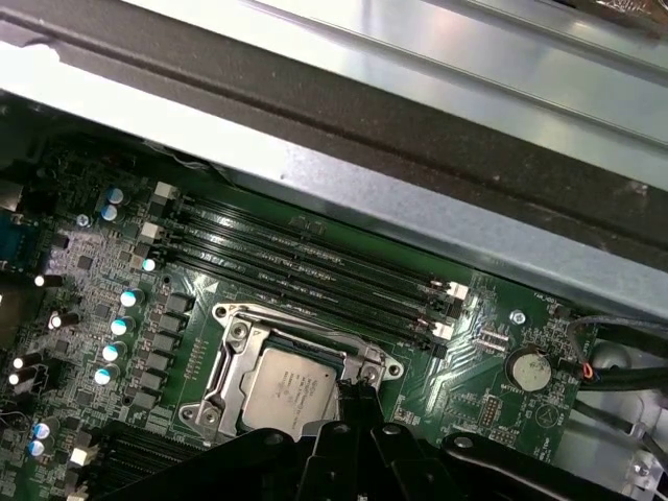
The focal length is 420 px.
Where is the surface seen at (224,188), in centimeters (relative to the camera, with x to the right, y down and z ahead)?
(-5.5, -3.6, 21.4)

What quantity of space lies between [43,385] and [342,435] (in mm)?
176

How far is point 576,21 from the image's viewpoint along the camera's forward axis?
0.764 ft

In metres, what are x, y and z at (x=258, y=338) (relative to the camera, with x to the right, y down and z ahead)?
(-0.037, 0.040, 0.207)

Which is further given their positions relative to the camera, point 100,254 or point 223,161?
point 100,254

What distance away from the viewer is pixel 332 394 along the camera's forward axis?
0.208 meters

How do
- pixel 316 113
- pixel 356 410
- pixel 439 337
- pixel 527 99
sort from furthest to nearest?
pixel 527 99 → pixel 439 337 → pixel 356 410 → pixel 316 113

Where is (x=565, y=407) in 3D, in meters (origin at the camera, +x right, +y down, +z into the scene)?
(0.124, 0.079, 0.217)

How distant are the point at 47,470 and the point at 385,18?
30.7 cm

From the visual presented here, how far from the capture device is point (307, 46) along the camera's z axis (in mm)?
236

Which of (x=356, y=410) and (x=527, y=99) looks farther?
(x=527, y=99)

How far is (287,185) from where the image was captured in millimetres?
63

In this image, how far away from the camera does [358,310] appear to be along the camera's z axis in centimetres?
21.3

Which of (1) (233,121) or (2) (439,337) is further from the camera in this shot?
(2) (439,337)

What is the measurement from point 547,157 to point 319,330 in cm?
16.2

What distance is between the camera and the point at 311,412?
0.207 meters

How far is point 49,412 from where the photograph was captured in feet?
0.701

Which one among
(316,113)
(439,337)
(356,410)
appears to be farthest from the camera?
(439,337)

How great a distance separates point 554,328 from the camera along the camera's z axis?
216 mm

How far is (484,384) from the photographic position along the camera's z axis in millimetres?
216

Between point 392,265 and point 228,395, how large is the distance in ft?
0.349

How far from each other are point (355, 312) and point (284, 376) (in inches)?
1.88

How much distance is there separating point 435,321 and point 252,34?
189mm
